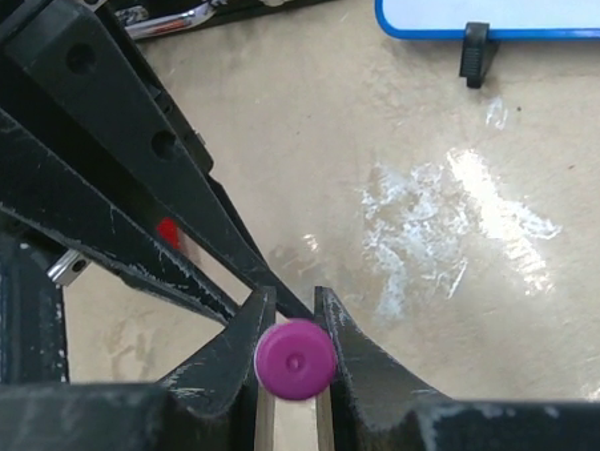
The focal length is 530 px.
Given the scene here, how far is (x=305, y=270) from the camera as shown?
1.077 feet

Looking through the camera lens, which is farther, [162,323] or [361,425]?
[162,323]

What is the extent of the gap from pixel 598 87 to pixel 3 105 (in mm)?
294

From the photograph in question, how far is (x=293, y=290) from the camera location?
0.326 meters

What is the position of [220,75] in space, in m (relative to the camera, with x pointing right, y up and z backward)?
(-0.066, 0.124, -0.436)

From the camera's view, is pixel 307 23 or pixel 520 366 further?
pixel 307 23

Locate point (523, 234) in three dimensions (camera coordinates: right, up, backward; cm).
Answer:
(11.9, -0.5, -27.8)

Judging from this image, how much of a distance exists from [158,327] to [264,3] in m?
0.265

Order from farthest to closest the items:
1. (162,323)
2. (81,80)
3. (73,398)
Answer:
(162,323), (81,80), (73,398)

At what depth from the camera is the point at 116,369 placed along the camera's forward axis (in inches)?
14.32

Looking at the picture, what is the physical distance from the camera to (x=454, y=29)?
31.9 centimetres

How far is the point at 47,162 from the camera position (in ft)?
0.440

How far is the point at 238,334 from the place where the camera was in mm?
110

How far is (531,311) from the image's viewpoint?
261 mm

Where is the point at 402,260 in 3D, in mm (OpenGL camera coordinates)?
(59, -20, -303)

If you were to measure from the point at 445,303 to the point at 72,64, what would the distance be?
0.219m

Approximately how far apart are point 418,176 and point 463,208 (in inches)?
1.41

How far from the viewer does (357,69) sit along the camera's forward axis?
374 millimetres

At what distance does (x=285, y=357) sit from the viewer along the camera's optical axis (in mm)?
84

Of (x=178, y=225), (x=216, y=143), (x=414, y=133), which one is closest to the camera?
(x=178, y=225)

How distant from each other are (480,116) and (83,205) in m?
0.250

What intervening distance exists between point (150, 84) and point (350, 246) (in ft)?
0.576

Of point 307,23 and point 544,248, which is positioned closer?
point 544,248
